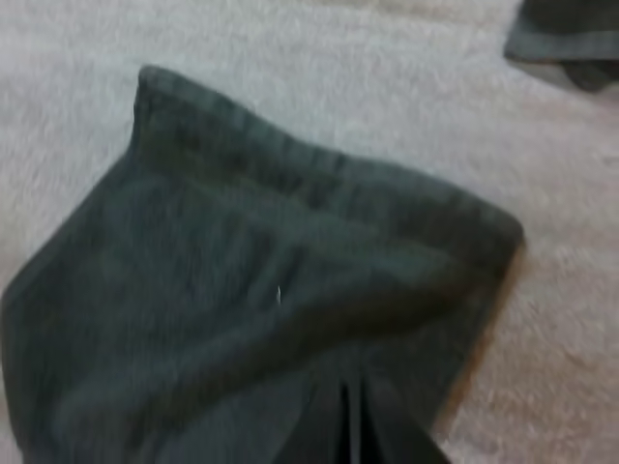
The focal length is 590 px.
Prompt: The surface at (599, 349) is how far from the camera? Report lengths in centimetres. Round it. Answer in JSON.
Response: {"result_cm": 33}

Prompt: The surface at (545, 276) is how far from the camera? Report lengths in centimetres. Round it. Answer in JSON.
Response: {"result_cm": 34}

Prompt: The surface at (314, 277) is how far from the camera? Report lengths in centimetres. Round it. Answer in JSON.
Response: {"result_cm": 35}

